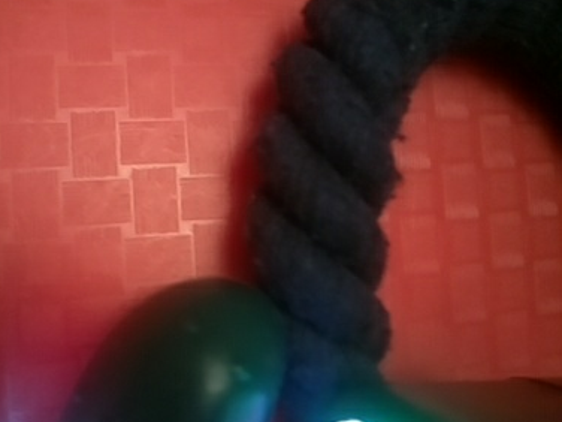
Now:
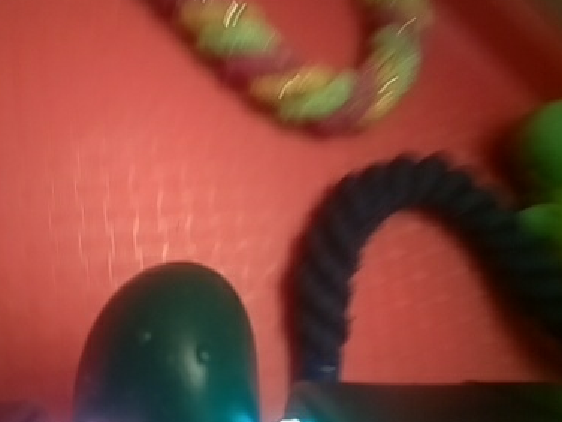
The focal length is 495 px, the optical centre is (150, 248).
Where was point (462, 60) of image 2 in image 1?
out of view
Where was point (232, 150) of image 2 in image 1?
out of view
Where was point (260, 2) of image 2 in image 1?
out of view
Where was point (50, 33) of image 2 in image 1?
out of view
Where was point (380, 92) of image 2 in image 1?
out of view
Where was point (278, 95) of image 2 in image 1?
out of view
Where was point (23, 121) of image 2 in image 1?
out of view
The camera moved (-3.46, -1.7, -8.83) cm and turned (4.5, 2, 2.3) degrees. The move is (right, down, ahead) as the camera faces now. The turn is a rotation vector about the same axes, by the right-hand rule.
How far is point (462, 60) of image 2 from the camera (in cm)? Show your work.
Same point in image 1: out of view, so can't triangulate
Depth ≈ 17.9 cm
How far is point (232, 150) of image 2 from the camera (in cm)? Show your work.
Same point in image 1: out of view, so can't triangulate
Depth ≈ 16.1 cm
